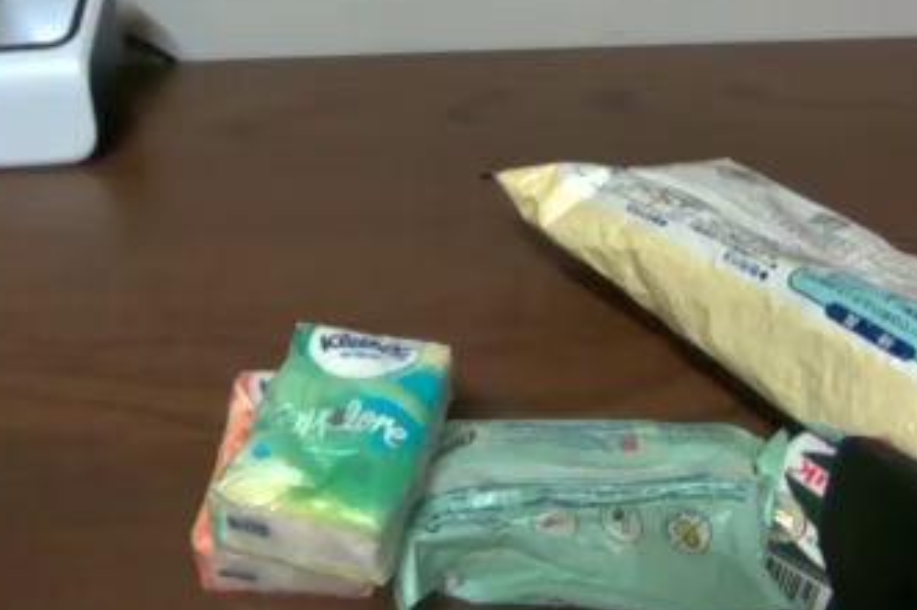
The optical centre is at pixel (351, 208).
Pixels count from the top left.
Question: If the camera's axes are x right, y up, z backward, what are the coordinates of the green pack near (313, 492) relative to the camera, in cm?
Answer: (-1.0, -7.6, -24.0)

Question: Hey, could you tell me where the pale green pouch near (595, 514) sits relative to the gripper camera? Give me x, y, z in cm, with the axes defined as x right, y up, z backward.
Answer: (6.8, -8.5, -24.9)

